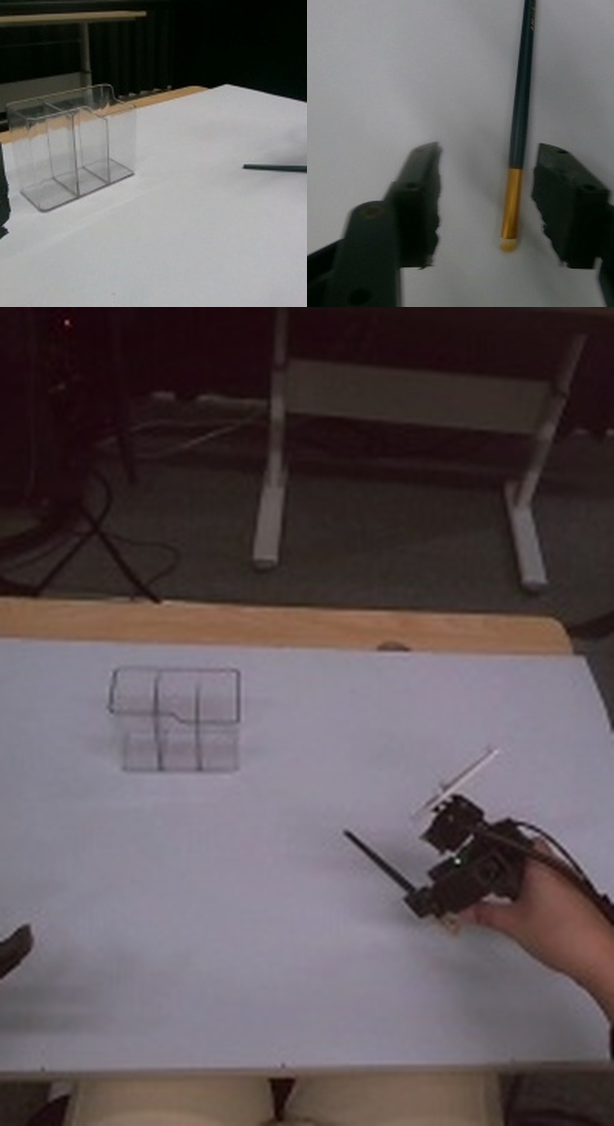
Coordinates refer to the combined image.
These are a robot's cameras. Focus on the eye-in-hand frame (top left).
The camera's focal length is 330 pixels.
(1) Please tell me the depth of pixel x=146, y=143 as seen from the camera. Measure in metres. Number only.
Solution: 0.50
(2) nearer the camera? pixel x=270, y=83 or pixel x=166, y=253
Solution: pixel x=166, y=253
(3) Estimate the camera's range to pixel x=247, y=49. Measure in metres. Number only.
Solution: 1.51
(4) how about pixel x=94, y=14, is it farther than 2 metres from the camera
Solution: no
(5) Give me the depth of pixel x=108, y=5. Measure in metres. Number only.
Solution: 1.30
(6) Can you tell how far pixel x=8, y=32 is from the camera? Measure in metres. Number only.
Solution: 1.85
